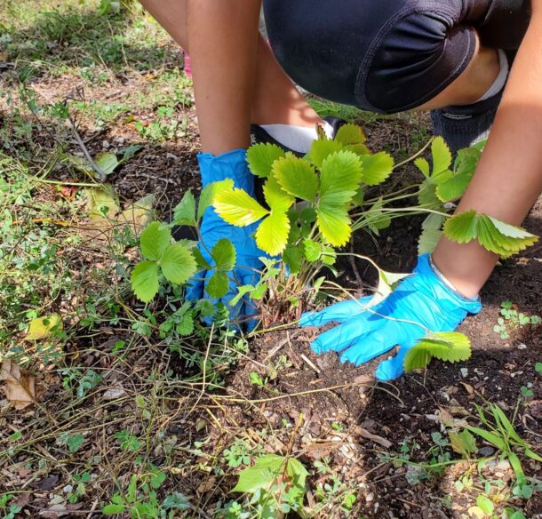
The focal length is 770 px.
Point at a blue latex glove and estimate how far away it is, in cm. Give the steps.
Position in the image: (230, 233)
Endpoints: (225, 153), (235, 323)
Apparent span = sqrt((235 - 225)**2 + (323 - 153)**2) = 170 px
Real span ~ 19.5 cm
Depth = focal length * real span / apparent span = 770 * 19.5 / 170 = 88.3 cm
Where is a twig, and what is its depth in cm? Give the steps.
Position in the image: (86, 152)
Endpoints: (67, 117), (104, 180)
Apparent span = sqrt((104 - 67)**2 + (180 - 117)**2) = 73 px
Real span ~ 10.0 cm
Depth = focal length * real span / apparent span = 770 * 10.0 / 73 = 105.5 cm
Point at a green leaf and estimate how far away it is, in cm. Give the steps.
Position in the image: (438, 349)
Endpoints: (404, 358), (469, 340)
Apparent span = sqrt((469 - 404)**2 + (358 - 340)**2) = 67 px
Real span ~ 6.6 cm
Depth = focal length * real span / apparent span = 770 * 6.6 / 67 = 75.9 cm
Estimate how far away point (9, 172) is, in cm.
106.0
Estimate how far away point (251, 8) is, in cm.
83.6
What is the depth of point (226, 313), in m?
0.813
